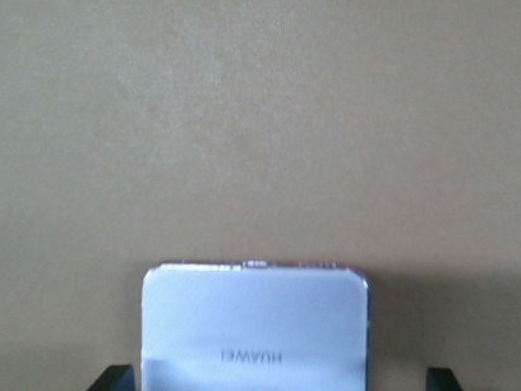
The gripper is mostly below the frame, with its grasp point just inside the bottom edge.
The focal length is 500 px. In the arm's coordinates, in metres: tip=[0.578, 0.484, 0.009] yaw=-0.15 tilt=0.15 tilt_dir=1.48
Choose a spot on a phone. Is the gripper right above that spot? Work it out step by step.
Phone: pixel (256, 345)
Spot straight below the gripper: (284, 380)
Gap right in the image ~ -0.007 m
Gap up in the image ~ 0.016 m
Image right, in the arm's axes = (cos(yaw), sin(yaw)) = (cos(-0.15), sin(-0.15)) = (0.989, -0.149)
Image up, in the arm's axes = (-sin(yaw), cos(yaw)) = (0.149, 0.989)
Move = gap right * image right + gap up * image up = -0.007 * (0.989, -0.149) + 0.016 * (0.149, 0.989) = (-0.005, 0.017) m
Goal = tip + move = (0.578, 0.484) + (-0.005, 0.017) = (0.573, 0.501) m
Length of the move = sqrt((-0.005)**2 + 0.017**2) = 0.018 m
Lined up (within 0.02 m)? 0.018 < 0.02, so yes
